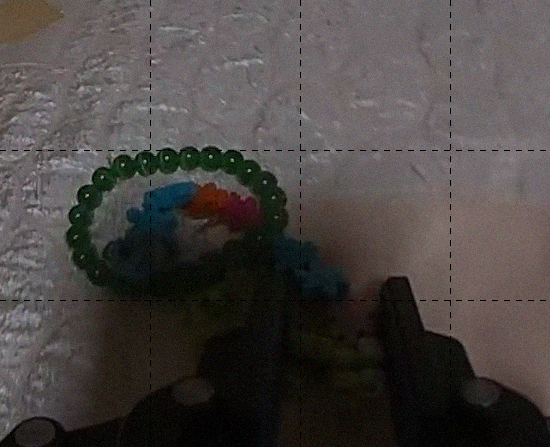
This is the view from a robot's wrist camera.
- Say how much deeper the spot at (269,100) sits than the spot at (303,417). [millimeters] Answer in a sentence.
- In this image, the spot at (269,100) is behind the spot at (303,417) by roughly 57 mm.
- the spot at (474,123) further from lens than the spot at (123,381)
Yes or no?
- Yes.
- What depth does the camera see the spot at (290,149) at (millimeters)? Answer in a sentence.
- The camera sees the spot at (290,149) at a depth of 161 mm.
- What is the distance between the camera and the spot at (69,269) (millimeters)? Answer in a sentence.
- In this image, the depth of the spot at (69,269) is roughly 149 mm.
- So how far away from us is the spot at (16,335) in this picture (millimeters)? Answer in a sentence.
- The spot at (16,335) has a depth from the camera of 139 mm.
